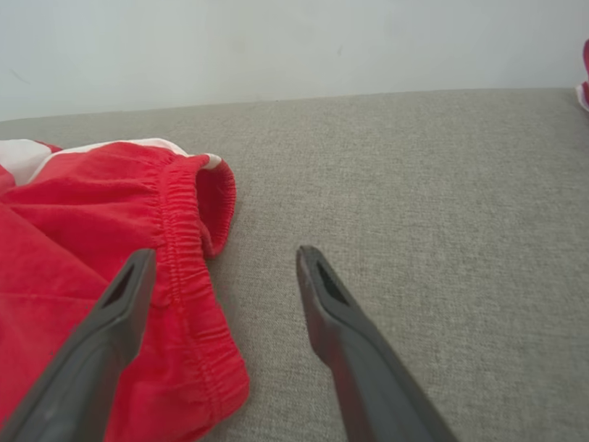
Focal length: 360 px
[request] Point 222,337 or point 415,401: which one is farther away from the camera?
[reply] Point 222,337
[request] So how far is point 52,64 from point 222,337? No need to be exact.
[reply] Approximately 63 centimetres
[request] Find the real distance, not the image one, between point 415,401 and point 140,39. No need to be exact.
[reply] Approximately 57 centimetres
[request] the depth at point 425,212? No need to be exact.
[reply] Approximately 21 centimetres
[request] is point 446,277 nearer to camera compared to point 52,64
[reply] Yes
